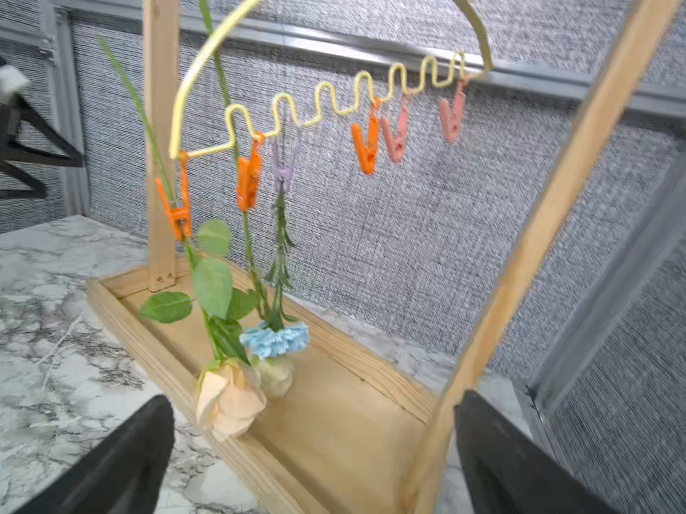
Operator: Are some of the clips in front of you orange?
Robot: Yes, some of the clips are orange.
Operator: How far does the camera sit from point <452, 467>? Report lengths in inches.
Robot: about 3in
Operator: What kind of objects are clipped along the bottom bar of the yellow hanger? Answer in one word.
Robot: Clothespins
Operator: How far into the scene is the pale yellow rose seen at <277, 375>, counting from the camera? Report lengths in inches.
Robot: about 14in
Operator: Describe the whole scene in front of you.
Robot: A pale yellow hanger with colourful clips hangs above a wooden tray-like base with wooden posts. Flowers, including pale roses and a blue bloom, hang upside down from some of the clips. The stand sits on a marble-patterned surface with grey fabric-like panels behind it.
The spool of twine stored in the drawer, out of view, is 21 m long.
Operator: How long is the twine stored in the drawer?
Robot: 21 m
